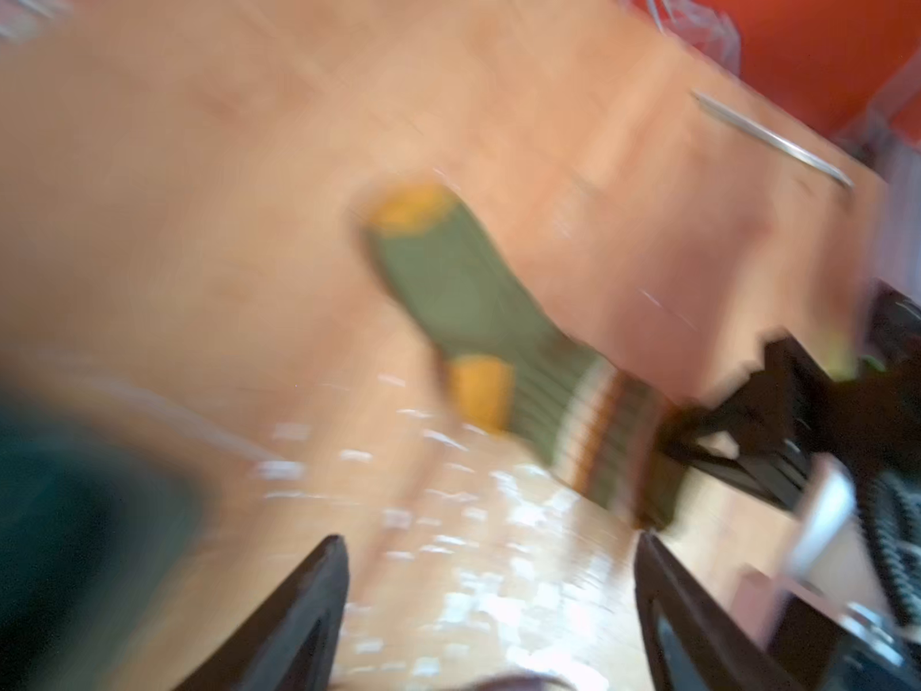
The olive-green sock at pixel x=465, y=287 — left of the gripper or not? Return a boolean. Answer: True
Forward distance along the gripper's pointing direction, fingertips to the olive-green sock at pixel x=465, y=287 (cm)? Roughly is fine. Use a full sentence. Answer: Projected onto the approach axis, the distance from the fingertips to the olive-green sock at pixel x=465, y=287 comes to 22 cm.
